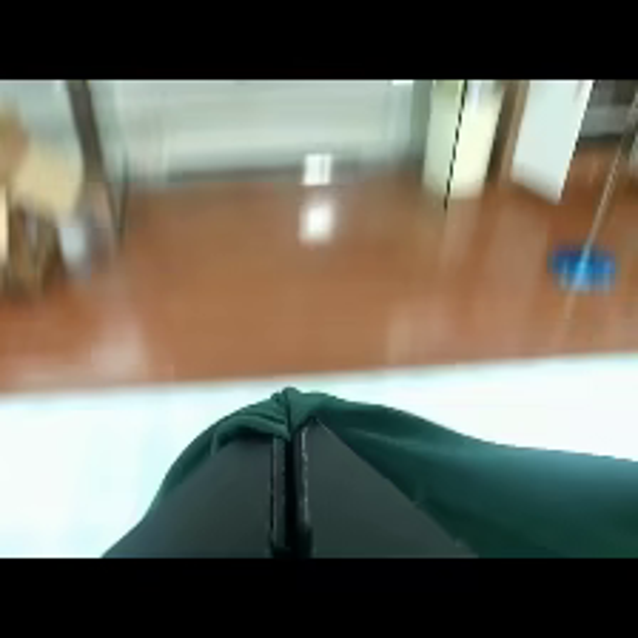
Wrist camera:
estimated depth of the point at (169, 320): 112.0cm
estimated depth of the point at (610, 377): 98.5cm
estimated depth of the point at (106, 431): 92.2cm
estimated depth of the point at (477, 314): 111.3cm
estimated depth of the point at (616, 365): 100.6cm
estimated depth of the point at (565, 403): 94.5cm
